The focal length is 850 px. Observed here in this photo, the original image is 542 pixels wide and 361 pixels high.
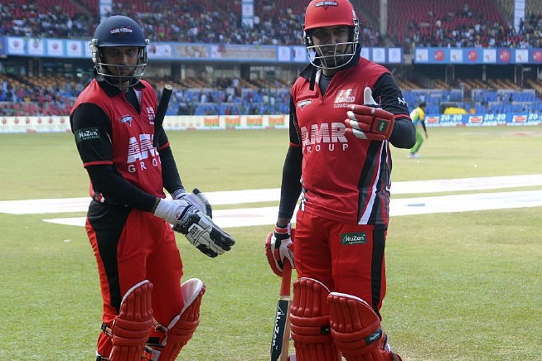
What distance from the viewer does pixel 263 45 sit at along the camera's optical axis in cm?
5763

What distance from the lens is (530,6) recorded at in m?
68.4

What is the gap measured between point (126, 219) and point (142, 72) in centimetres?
80

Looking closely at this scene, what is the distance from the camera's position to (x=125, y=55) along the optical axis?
4459 millimetres

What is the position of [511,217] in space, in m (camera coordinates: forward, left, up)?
(12.86, -3.60, -0.56)

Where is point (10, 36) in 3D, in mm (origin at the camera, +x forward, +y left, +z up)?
(48283, 14888, 8215)

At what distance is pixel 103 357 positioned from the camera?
176 inches

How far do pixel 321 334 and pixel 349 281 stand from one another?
0.34 meters

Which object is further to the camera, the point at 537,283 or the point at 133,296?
the point at 537,283

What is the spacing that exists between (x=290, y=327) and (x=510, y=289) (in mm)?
4162

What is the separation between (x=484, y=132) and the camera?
43.3 m

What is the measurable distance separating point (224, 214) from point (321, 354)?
344 inches

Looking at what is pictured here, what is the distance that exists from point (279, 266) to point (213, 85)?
53.6 metres

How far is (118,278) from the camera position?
172 inches

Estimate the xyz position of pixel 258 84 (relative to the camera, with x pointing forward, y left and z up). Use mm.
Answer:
(59870, 913, 6759)

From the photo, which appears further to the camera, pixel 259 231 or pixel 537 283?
pixel 259 231

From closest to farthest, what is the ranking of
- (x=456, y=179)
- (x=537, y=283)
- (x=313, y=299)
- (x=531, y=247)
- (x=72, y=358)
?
(x=313, y=299), (x=72, y=358), (x=537, y=283), (x=531, y=247), (x=456, y=179)

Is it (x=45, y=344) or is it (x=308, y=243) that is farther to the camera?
(x=45, y=344)

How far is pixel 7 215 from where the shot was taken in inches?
505

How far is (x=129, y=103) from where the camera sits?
14.9ft

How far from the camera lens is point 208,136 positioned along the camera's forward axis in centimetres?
3947

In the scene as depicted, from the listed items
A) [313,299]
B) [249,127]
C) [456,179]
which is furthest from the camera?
[249,127]

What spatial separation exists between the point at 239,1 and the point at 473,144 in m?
36.2
